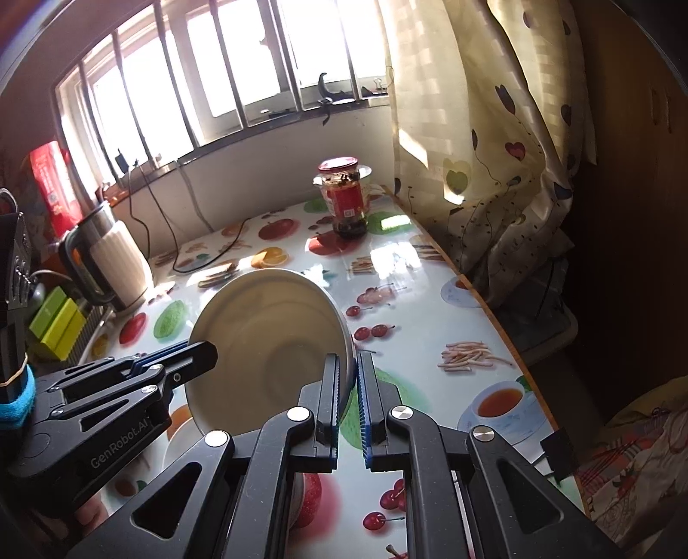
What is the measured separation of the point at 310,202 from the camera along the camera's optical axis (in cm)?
62.7

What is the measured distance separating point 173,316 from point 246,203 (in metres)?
0.361

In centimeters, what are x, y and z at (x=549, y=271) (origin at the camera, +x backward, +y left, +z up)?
(-52.9, -53.0, 5.4)

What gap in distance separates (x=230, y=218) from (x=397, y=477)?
2.249 feet

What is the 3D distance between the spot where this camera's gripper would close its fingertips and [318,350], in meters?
0.039

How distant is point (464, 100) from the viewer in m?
0.349

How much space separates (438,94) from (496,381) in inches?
18.69

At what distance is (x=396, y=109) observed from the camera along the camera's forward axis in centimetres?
45.7

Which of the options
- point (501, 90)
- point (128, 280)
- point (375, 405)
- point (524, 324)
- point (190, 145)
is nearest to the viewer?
point (375, 405)

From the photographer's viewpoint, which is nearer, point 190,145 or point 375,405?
point 375,405

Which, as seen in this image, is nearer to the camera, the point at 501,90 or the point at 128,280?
the point at 501,90

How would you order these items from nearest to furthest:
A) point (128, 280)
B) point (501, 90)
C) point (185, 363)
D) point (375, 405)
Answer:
point (375, 405) → point (185, 363) → point (501, 90) → point (128, 280)

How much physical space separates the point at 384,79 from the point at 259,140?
13.97 inches

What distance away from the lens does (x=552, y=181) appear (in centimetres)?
35.8

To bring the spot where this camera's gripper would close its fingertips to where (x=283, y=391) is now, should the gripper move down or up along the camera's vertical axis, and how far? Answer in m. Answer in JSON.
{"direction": "down", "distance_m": 0.031}

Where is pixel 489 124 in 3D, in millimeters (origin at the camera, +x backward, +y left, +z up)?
(-423, -317, 362)

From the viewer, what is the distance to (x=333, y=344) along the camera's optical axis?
15.4cm

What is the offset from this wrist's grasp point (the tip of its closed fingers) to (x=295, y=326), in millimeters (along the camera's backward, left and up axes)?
(-36, 32, 15)

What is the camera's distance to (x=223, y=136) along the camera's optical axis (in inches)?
20.26

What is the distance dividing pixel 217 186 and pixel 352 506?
70.3cm

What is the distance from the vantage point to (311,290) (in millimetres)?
146

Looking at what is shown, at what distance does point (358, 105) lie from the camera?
520 mm

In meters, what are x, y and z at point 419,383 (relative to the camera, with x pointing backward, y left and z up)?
(-0.248, -0.077, -0.092)

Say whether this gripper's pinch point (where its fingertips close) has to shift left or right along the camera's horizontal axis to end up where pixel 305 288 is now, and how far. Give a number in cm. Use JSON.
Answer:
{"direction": "left", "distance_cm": 2.3}

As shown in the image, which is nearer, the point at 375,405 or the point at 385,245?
the point at 375,405

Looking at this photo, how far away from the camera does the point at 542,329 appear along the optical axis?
566mm

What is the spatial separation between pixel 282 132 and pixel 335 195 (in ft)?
0.953
